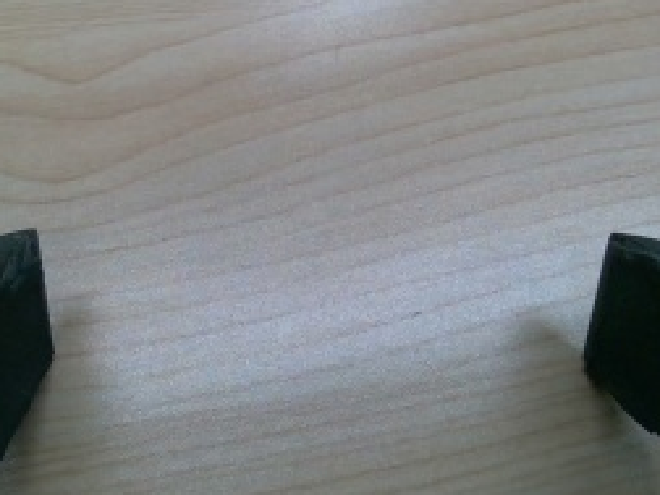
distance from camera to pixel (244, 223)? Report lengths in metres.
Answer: 0.106 m
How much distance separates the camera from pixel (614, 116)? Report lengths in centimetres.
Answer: 12.5 cm
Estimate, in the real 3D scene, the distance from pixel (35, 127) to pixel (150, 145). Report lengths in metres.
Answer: 0.025 m
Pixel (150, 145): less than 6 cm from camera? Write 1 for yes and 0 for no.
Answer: 0
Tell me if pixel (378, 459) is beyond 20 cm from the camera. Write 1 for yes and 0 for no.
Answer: 0
